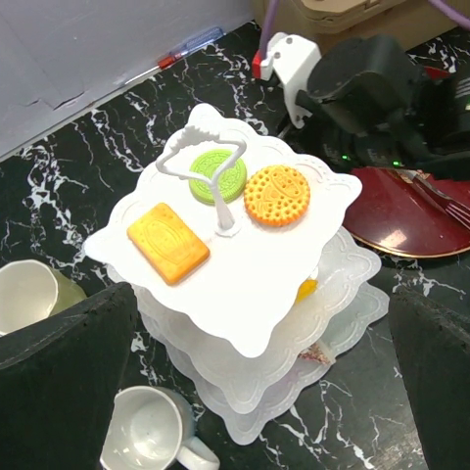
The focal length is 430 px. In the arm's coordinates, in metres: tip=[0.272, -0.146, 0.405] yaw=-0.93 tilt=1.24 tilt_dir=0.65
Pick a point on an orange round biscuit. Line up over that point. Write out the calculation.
Orange round biscuit: at (276, 191)
Where the gripper would land: (267, 337)
Offset right in the picture: about 0.007 m
Offset up in the picture: about 0.102 m
Picture right, in the arm's axes = (cos(yaw), sin(yaw)) = (cos(-0.93), sin(-0.93)) = (0.598, -0.802)
Picture up, in the arm's axes = (-sin(yaw), cos(yaw)) = (0.802, 0.598)
Move = offset right * picture right + offset up * picture up = 0.007 * (0.598, -0.802) + 0.102 * (0.802, 0.598) = (0.086, 0.055) m
Target = tip + move = (0.272, -0.146) + (0.086, 0.055) = (0.358, -0.091) m
Distance to move = sqrt(0.086^2 + 0.055^2) = 0.102 m
Lined up to begin with (within 0.02 m)? 0.102 >= 0.02, so no
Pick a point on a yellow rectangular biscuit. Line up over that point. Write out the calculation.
Yellow rectangular biscuit: at (175, 252)
Where the gripper would land: (267, 337)
Offset right in the picture: about -0.063 m
Offset up in the picture: about 0.058 m
Picture right, in the arm's axes = (cos(yaw), sin(yaw)) = (cos(-0.93), sin(-0.93)) = (0.598, -0.802)
Picture up, in the arm's axes = (-sin(yaw), cos(yaw)) = (0.802, 0.598)
Move = offset right * picture right + offset up * picture up = -0.063 * (0.598, -0.802) + 0.058 * (0.802, 0.598) = (0.009, 0.085) m
Target = tip + move = (0.272, -0.146) + (0.009, 0.085) = (0.281, -0.061) m
Distance to move = sqrt(0.009^2 + 0.085^2) = 0.085 m
Lined up to begin with (within 0.02 m)? 0.085 >= 0.02, so no
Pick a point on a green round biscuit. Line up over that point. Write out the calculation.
Green round biscuit: at (233, 185)
Where the gripper would land: (267, 337)
Offset right in the picture: about -0.025 m
Offset up in the picture: about 0.109 m
Picture right, in the arm's axes = (cos(yaw), sin(yaw)) = (cos(-0.93), sin(-0.93)) = (0.598, -0.802)
Picture up, in the arm's axes = (-sin(yaw), cos(yaw)) = (0.802, 0.598)
Move = offset right * picture right + offset up * picture up = -0.025 * (0.598, -0.802) + 0.109 * (0.802, 0.598) = (0.072, 0.085) m
Target = tip + move = (0.272, -0.146) + (0.072, 0.085) = (0.344, -0.061) m
Distance to move = sqrt(0.072^2 + 0.085^2) = 0.111 m
Lined up to begin with (within 0.02 m)? 0.111 >= 0.02, so no
